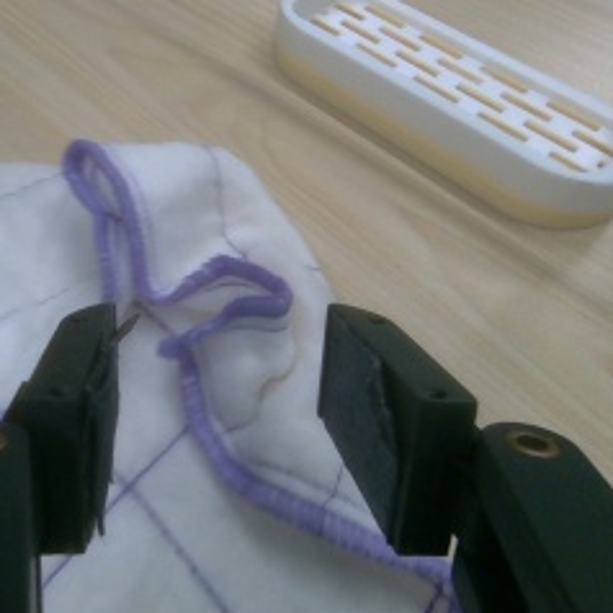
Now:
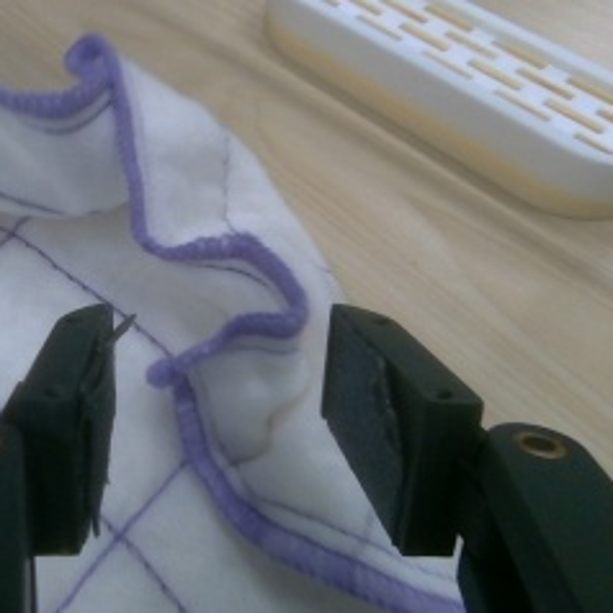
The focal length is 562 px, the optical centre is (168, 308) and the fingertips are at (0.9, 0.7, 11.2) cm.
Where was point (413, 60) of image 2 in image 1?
[405, 87]
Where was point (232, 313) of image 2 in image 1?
[231, 296]
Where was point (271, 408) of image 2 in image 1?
[262, 380]
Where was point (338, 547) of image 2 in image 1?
[312, 498]
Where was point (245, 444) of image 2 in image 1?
[239, 412]
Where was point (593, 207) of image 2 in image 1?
[565, 218]
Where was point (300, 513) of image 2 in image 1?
[280, 470]
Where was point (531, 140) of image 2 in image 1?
[508, 158]
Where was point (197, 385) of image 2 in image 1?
[199, 360]
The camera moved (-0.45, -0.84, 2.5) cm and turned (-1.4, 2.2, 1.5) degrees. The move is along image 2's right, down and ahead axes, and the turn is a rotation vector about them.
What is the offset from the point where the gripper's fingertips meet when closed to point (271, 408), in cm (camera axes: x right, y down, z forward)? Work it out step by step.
Same point in image 1: (262, 380)
Lens distortion: small
With the camera's turn undone = (262, 380) rotated by (1.4, -2.2, -1.5) degrees = (241, 364)
Disparity in y = 364 − 408 = -44 px
Pixels from centre = 364 − 308 = 56 px
Depth = (focal length × move down − pixels from centre × move ahead) / disparity = (562 × (-0.84) − 56 × 2.5) / (-44) = (-472.08 − 140) / (-44) = -612.08 / (-44) = 13.9 cm
Right of the camera = (x − centre x) × depth / focal length = (271 − 168) × 13.9 / 562 = 2.5 cm
Down from the camera = (y − centre y) × depth / focal length = (408 − 308) × 13.9 / 562 = 2.5 cm
From the fingertips = (right, down, depth) − fingertips = (2.5, 2.5, 13.9) − (0.9, 0.7, 11.2) = (1.6, 1.8, 2.7) cm
Is that point where the fingertips would close? no
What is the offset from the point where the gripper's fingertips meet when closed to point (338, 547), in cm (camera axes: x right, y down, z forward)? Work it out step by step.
Same point in image 1: (312, 498)
Lens distortion: small
With the camera's turn undone = (312, 498) rotated by (1.4, -2.2, -1.5) degrees = (293, 478)
Disparity in y = 478 − 547 = -69 px
Pixels from centre = 478 − 308 = 170 px
Depth = (focal length × move down − pixels from centre × move ahead) / disparity = (562 × (-0.84) − 170 × 2.5) / (-69) = (-472.08 − 425) / (-69) = -897.08 / (-69) = 13.0 cm
Right of the camera = (x − centre x) × depth / focal length = (338 − 168) × 13.0 / 562 = 3.9 cm
Down from the camera = (y − centre y) × depth / focal length = (547 − 308) × 13.0 / 562 = 5.5 cm
From the fingertips = (right, down, depth) − fingertips = (3.9, 5.5, 13.0) − (0.9, 0.7, 11.2) = (3.0, 4.8, 1.8) cm
Is that point where the fingertips would close? no
